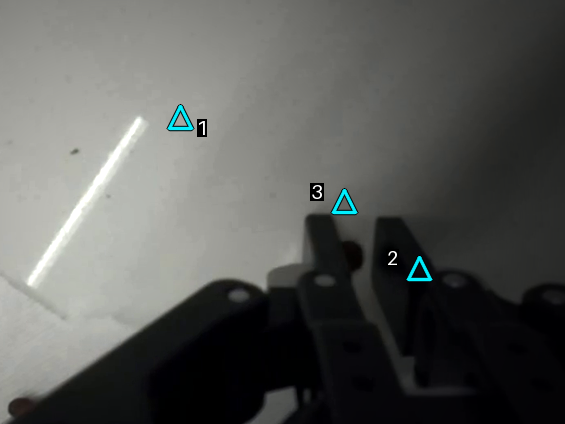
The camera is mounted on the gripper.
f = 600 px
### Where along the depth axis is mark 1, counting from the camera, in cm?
It's 15.9 centimeters away.

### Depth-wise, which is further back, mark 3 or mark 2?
Mark 3 is the more distant one.

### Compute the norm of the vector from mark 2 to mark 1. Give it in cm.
7.3 centimeters

